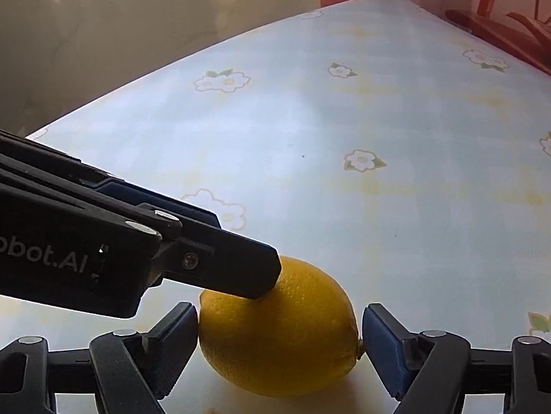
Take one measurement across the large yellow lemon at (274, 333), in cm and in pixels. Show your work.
Real size ~ 5.0 cm
Edges: (209, 363), (349, 301)
Size in pixels = sqrt((349 - 209)**2 + (363 - 301)**2) = 153 px
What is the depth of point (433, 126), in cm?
29.7
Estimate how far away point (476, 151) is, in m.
0.277
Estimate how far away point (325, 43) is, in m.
0.391
